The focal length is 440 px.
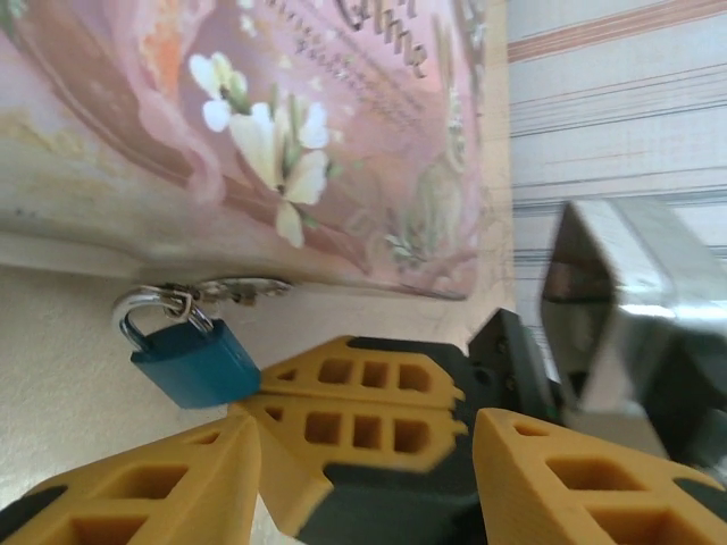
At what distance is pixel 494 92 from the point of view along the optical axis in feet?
1.709

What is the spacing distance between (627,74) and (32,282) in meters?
0.676

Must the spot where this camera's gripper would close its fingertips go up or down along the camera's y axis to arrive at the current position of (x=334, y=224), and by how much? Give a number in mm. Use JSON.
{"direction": "up", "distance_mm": 44}

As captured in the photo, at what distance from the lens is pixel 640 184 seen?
22.64 inches

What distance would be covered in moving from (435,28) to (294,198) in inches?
3.83

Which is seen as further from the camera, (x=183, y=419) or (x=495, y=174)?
(x=495, y=174)

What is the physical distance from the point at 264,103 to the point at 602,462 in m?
0.084

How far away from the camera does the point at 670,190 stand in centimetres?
55.9

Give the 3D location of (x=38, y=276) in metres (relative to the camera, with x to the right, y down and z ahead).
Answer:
(-0.090, 0.002, 0.123)

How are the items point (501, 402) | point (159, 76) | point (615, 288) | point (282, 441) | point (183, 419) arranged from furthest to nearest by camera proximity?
point (183, 419) > point (501, 402) > point (282, 441) > point (615, 288) > point (159, 76)

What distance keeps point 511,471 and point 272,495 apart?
7.7 centimetres

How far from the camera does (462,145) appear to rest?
17.0 cm

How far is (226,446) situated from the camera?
76mm

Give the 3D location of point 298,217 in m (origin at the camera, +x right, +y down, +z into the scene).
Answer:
(-0.012, -0.011, 0.090)

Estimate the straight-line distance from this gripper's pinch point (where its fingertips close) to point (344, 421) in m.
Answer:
0.029

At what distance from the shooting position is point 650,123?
0.561 m

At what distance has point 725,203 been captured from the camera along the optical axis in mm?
532

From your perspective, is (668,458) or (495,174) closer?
(668,458)

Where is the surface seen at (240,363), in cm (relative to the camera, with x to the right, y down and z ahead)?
(-3.0, 2.4, 11.3)

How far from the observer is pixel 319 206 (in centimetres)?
9.6

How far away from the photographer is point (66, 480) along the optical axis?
0.218ft

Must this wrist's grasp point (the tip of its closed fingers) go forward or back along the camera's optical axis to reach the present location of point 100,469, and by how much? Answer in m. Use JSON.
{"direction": "back", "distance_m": 0.025}

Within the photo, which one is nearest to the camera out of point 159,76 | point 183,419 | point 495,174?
point 159,76

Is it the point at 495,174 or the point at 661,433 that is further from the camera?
the point at 495,174

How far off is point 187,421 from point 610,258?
150 mm

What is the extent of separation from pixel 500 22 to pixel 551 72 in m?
0.118

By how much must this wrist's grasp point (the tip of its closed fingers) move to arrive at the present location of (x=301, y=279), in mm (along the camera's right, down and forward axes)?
(-13, -32, 3)
